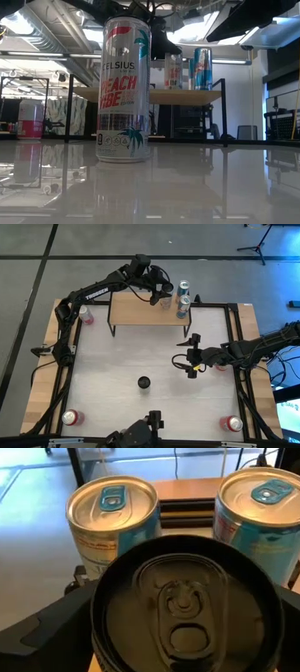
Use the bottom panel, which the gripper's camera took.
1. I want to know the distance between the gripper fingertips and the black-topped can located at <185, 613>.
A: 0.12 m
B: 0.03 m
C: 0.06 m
B
